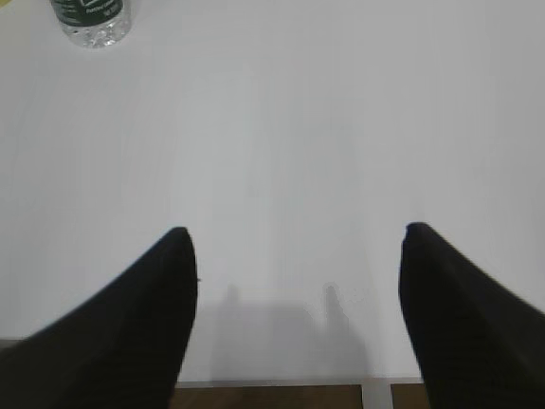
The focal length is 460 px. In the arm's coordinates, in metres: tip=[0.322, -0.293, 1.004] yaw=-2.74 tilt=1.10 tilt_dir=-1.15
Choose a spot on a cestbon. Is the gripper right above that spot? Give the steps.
Cestbon: at (81, 0)
Going straight down, the gripper lands at: (313, 407)
Offset right in the picture ≈ -0.175 m
Offset up in the picture ≈ 0.286 m
Picture right, in the arm's axes = (cos(yaw), sin(yaw)) = (cos(-2.74), sin(-2.74)) = (-0.920, -0.391)
Picture up, in the arm's axes = (-sin(yaw), cos(yaw)) = (0.391, -0.920)
Move = offset right × picture right + offset up × picture up = -0.175 × (-0.920, -0.391) + 0.286 × (0.391, -0.920) = (0.273, -0.195) m
Target = tip + move = (0.322, -0.293) + (0.273, -0.195) = (0.595, -0.488) m
Length of the move = √(0.273² + (-0.195)²) = 0.335 m
Lined up (within 0.02 m)? 0.335 ≥ 0.02, so no
